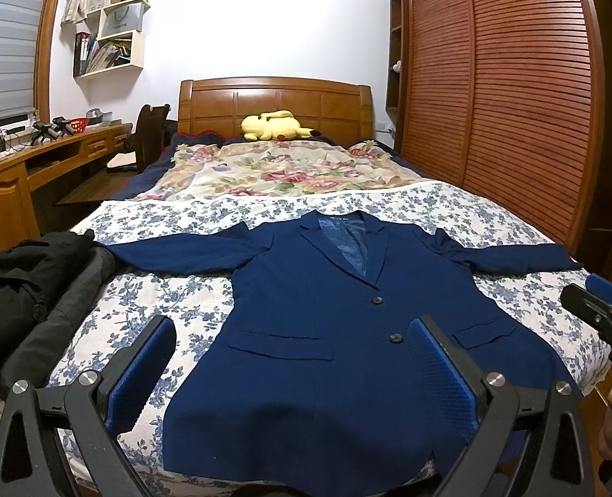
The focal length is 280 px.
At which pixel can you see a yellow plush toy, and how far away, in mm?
(275, 126), 1666 mm

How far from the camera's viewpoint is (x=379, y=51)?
5.742 feet

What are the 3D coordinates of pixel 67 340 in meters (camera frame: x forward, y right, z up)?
(0.280, -0.337, -0.136)

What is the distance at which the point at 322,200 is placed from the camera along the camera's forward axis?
892 millimetres

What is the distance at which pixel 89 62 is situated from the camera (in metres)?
1.23

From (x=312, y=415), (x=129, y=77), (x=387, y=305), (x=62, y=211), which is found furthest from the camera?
(x=129, y=77)

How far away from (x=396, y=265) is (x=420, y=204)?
414 mm

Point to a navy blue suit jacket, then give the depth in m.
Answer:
(321, 322), 0.380 m

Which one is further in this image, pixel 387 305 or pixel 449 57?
pixel 449 57

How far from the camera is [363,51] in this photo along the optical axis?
5.726ft

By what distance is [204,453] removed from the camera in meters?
0.18

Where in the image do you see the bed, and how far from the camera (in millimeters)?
[151,299], 415 millimeters

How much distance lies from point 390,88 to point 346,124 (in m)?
0.49

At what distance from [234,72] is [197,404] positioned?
2.08 metres

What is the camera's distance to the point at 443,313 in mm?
408

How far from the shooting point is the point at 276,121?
1.69 m

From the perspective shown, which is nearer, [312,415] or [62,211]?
[312,415]

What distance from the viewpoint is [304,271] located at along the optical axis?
507 mm

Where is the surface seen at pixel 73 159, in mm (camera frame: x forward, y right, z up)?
(1037, -1193, 455)

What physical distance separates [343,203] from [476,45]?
1010 millimetres
